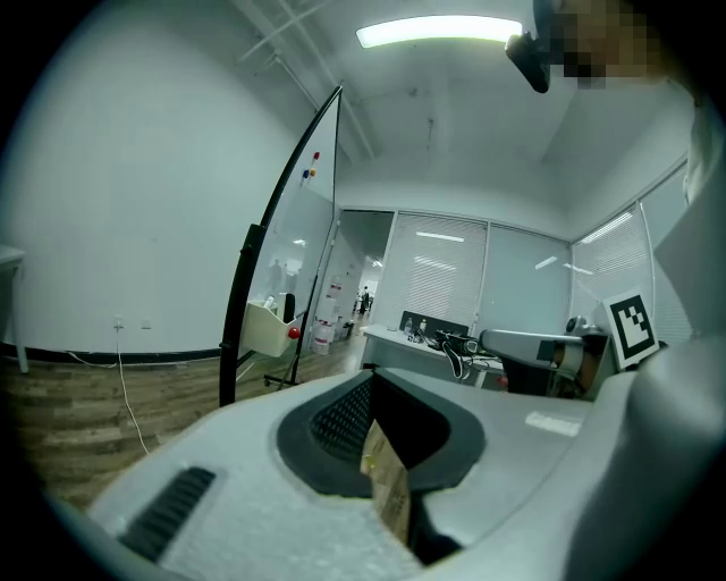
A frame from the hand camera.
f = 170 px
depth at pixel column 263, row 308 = 0.34 m.
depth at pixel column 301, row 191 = 0.48 m.
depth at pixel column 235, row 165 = 1.18 m.
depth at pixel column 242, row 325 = 0.31 m.
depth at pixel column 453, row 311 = 1.90 m.
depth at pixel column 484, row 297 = 1.79 m.
